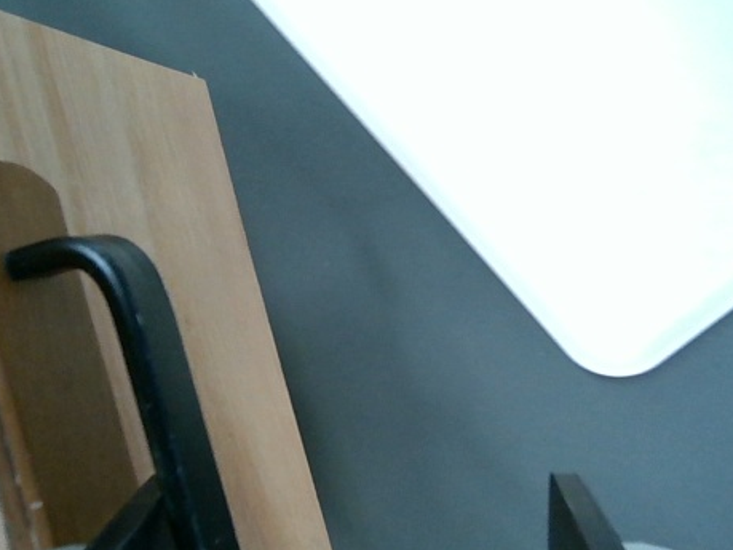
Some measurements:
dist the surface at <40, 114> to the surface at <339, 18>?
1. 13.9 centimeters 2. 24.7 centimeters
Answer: 2
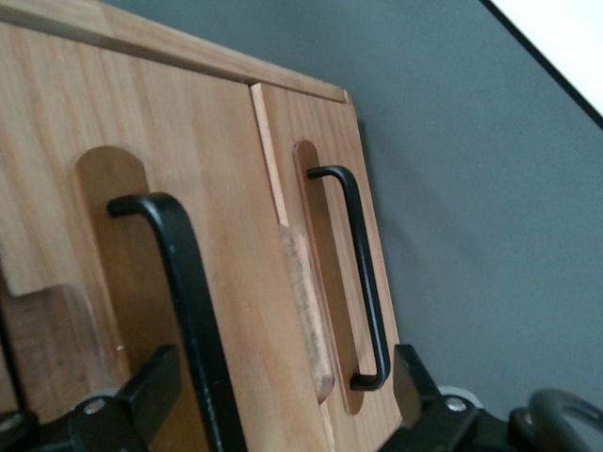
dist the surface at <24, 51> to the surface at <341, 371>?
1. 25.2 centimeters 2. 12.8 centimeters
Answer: 1
